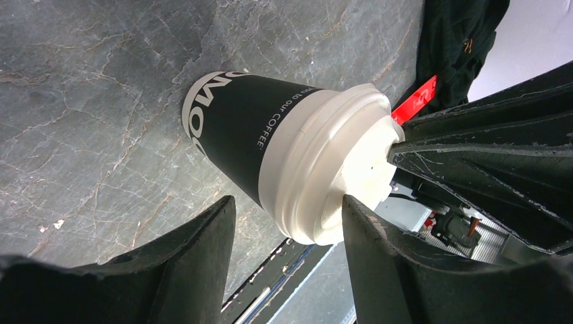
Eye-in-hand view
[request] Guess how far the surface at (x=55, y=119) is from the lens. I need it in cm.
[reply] 15.5
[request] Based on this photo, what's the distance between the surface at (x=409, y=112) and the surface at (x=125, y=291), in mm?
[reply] 497
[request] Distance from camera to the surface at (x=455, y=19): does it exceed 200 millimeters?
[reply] yes
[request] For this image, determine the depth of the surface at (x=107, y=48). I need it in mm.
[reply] 159
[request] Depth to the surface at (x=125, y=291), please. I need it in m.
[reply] 0.050
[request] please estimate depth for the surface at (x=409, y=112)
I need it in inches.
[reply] 18.9
